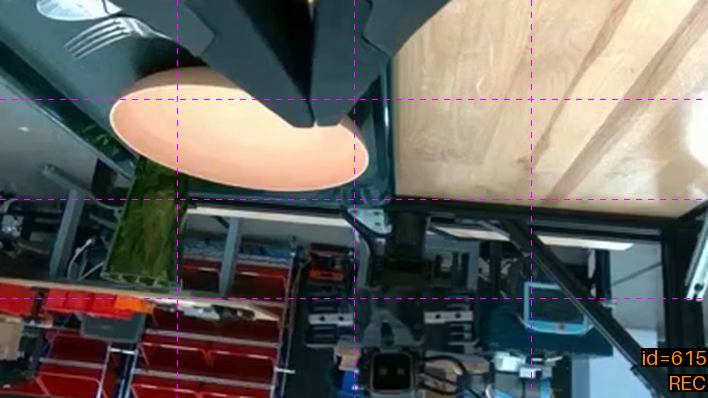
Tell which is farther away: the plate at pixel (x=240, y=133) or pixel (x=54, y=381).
pixel (x=54, y=381)
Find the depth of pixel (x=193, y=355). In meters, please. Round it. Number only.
3.8
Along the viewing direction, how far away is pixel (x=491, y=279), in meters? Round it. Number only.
2.7
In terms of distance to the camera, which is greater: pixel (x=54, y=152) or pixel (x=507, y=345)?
pixel (x=54, y=152)
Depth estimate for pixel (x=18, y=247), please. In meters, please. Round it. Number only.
3.7
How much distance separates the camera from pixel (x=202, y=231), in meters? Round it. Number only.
4.0
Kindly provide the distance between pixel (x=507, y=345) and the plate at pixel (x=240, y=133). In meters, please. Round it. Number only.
2.2
